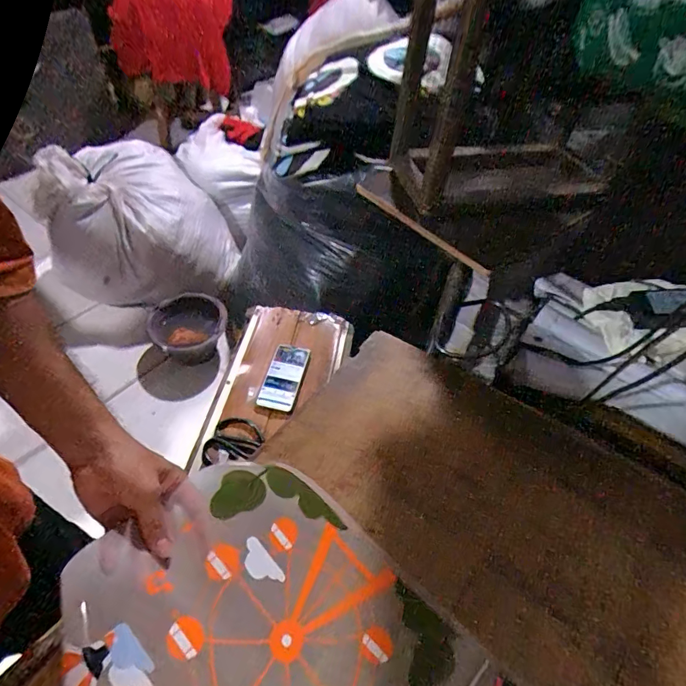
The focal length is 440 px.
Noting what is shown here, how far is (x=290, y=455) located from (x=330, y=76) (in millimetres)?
1010

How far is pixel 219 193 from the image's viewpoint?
5.666 feet

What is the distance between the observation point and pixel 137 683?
35.1 centimetres

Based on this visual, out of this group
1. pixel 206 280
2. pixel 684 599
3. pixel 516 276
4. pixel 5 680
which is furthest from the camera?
pixel 206 280

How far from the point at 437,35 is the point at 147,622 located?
1.195 metres

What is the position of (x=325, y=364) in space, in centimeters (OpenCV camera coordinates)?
(-3.6, 4.4, 91.0)

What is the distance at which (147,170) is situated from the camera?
1.547 meters

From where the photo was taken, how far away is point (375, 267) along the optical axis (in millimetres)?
1195

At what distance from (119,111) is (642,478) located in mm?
2720

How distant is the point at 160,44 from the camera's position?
2149 mm

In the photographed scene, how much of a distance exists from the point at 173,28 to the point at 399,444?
2.390 meters

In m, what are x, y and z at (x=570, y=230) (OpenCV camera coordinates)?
(0.441, -0.218, 0.855)

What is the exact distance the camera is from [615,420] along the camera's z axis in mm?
608

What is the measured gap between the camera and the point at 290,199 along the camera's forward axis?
120.5 centimetres

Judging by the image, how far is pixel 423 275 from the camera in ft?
3.785

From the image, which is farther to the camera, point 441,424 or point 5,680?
point 441,424

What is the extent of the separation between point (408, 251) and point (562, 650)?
84.2 cm

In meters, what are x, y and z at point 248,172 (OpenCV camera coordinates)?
(-0.357, -0.646, 1.671)

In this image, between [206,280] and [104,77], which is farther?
[104,77]

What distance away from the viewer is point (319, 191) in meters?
1.132

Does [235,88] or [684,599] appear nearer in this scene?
[684,599]

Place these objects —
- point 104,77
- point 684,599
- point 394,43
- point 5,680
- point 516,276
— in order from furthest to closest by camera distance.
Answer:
1. point 104,77
2. point 516,276
3. point 394,43
4. point 684,599
5. point 5,680

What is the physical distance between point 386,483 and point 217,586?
23.8 centimetres
